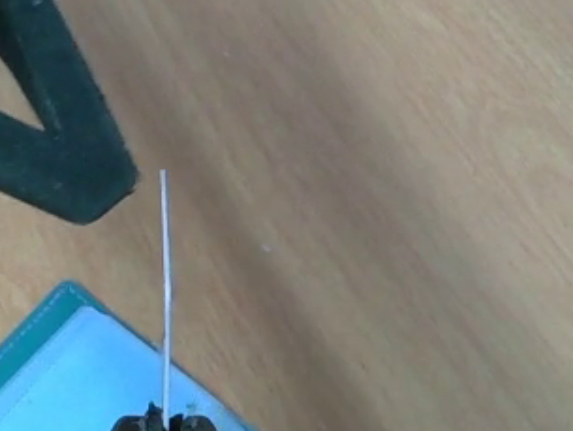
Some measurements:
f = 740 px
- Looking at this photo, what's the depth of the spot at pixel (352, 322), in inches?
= 11.4
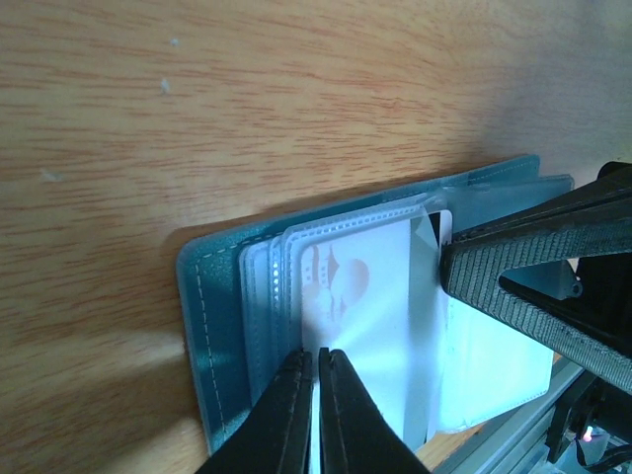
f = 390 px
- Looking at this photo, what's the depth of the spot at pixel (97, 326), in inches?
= 2.8
